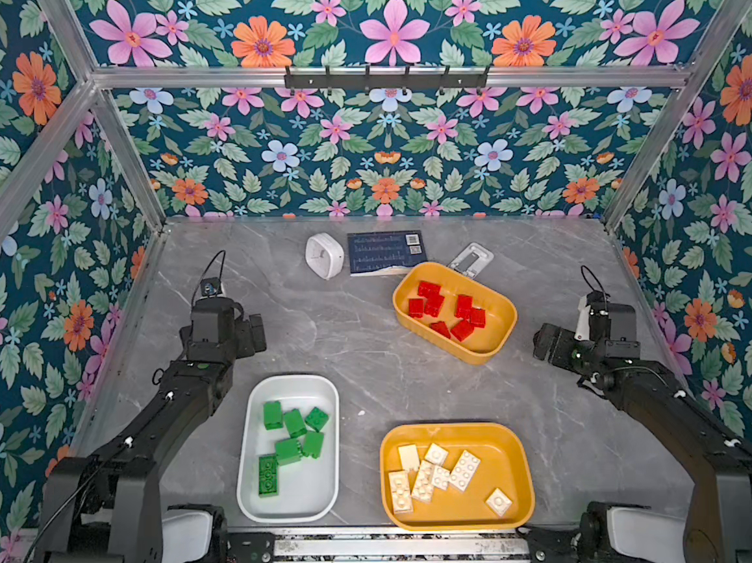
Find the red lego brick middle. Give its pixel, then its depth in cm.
(463, 303), 103.5 cm
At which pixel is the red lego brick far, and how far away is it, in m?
(430, 292), 1.052 m
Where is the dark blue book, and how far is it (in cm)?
(369, 253), 113.9 cm
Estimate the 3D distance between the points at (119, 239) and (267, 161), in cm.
38.4
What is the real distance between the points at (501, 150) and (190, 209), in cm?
78.9
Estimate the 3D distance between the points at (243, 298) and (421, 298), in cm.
39.9
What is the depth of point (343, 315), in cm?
104.4
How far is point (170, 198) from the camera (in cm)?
121.4
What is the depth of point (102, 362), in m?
1.023
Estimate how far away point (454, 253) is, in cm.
114.5
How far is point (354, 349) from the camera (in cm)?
99.0
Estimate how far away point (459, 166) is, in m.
1.136
